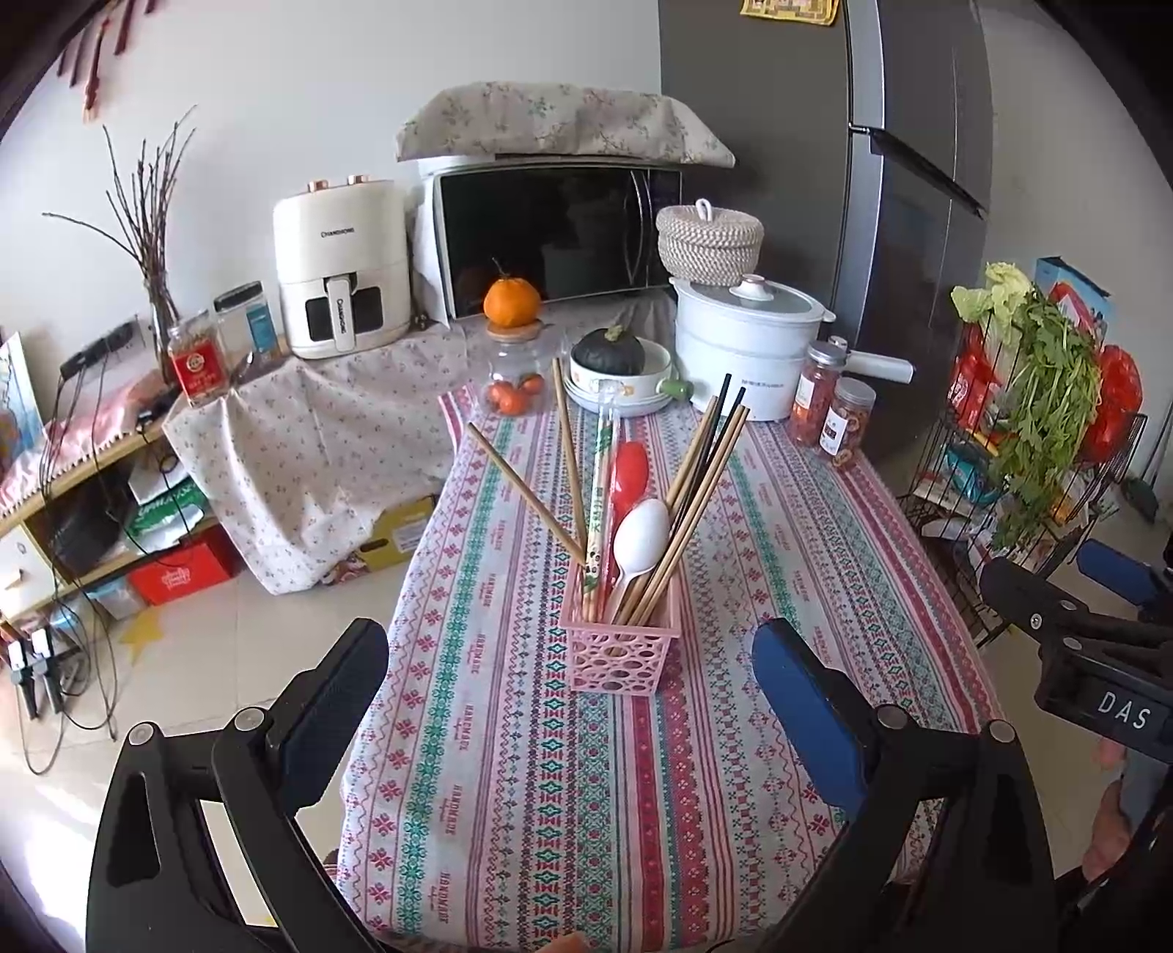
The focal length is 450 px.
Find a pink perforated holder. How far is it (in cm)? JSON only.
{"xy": [621, 660], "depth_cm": 30.5}
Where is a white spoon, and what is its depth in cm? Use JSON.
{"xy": [641, 537], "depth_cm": 30.2}
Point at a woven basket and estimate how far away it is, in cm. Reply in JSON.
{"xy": [710, 246], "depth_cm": 55.5}
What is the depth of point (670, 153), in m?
0.617
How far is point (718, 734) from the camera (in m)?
0.304
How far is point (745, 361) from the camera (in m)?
0.573
